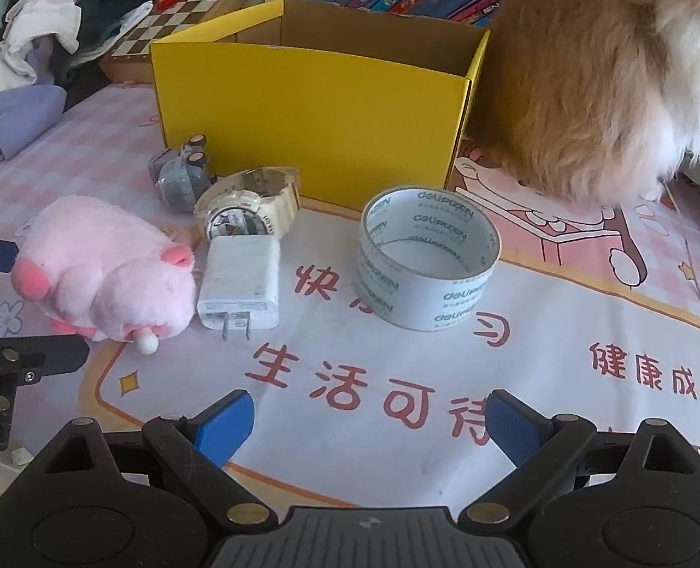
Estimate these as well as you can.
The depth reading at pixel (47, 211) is seventeen centimetres.
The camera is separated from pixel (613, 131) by twenty-seven centimetres.
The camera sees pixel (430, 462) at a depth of eighteen centimetres.
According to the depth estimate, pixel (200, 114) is twenty-eight centimetres from the camera.
